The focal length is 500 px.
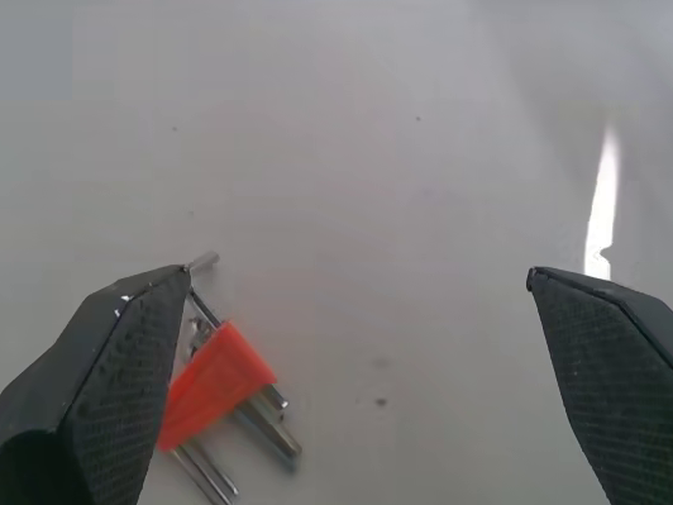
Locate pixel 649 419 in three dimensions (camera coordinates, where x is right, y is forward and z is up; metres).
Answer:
(0.042, 0.068, -0.022)

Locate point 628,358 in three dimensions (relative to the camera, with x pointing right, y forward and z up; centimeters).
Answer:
(4.2, 7.3, -1.5)

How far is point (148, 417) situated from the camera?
0.255 ft

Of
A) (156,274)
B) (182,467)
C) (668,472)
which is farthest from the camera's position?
(182,467)

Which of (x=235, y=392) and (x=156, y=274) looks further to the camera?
(x=235, y=392)

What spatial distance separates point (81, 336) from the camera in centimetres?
6.6

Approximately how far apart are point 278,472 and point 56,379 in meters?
0.137

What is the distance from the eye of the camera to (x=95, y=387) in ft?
0.201

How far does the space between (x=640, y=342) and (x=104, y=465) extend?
2.91 inches

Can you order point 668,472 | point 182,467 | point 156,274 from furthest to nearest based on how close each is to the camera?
point 182,467
point 156,274
point 668,472

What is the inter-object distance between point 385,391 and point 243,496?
65 mm

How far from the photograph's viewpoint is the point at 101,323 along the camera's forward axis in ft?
0.223

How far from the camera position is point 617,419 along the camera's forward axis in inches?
2.95

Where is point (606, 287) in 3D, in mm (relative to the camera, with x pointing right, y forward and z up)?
(44, 83, -6)

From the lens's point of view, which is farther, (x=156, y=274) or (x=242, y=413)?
(x=242, y=413)

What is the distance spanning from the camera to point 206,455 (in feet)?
0.575

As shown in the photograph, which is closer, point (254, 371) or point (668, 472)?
point (668, 472)

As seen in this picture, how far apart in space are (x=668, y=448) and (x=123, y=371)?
2.85 inches

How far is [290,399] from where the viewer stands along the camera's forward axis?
0.634 ft

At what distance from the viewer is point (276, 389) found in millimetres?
194

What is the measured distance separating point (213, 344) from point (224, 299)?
2.6 cm

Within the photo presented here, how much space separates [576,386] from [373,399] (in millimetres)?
119

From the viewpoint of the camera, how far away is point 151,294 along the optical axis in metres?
0.080
